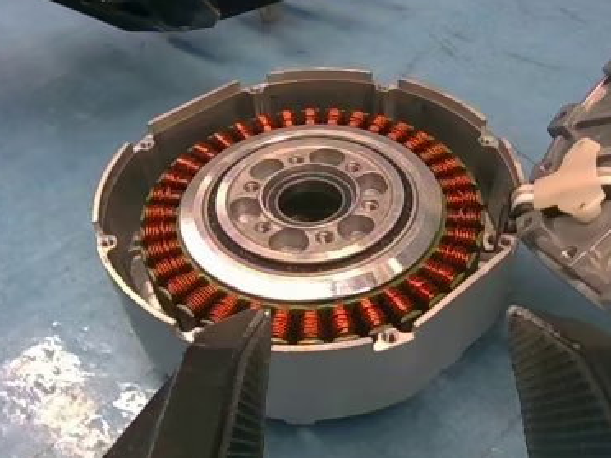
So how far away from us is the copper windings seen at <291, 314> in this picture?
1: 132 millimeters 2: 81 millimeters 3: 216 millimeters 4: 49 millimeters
1
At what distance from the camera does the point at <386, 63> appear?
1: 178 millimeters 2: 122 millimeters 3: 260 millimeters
3
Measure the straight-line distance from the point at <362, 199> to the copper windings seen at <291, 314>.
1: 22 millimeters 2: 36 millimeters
2
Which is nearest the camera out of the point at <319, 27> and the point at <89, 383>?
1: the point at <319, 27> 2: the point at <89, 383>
2
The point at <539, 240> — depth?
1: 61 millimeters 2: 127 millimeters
2
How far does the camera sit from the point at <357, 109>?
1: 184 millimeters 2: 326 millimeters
1
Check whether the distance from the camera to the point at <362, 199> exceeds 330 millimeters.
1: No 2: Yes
1
